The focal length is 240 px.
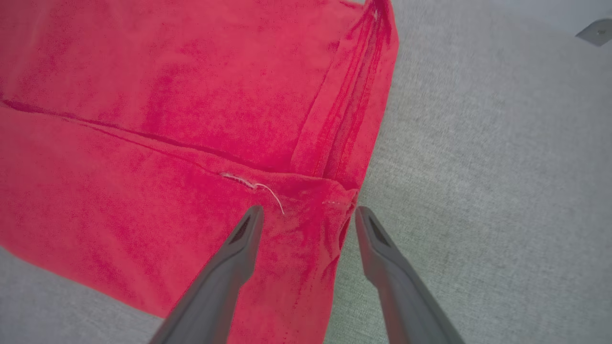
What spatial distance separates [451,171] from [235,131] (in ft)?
0.442

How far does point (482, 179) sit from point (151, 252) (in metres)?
0.202

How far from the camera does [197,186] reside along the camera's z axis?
135 mm

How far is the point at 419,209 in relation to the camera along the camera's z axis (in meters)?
0.142

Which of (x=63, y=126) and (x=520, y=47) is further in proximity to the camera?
(x=520, y=47)

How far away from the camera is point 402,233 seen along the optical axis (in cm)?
13.9

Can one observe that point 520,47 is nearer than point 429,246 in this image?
No

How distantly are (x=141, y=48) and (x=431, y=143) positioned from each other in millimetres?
198

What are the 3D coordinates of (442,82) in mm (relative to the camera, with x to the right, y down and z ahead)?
(94, -61, 160)

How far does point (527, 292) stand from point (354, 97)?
0.516 feet

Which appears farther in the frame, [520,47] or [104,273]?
[520,47]

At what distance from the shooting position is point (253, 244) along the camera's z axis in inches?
3.52

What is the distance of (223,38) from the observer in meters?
0.155

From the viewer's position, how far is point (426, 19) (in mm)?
174

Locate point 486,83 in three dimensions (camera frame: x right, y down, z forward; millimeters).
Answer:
(127, -62, 162)

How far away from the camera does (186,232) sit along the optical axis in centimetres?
13.3

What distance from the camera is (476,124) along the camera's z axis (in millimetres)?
154

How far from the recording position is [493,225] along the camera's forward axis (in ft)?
0.466

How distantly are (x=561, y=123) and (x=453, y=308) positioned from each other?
150mm

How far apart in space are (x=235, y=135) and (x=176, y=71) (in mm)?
60

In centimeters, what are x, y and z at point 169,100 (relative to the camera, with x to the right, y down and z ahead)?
(-8.4, -4.5, 14.6)
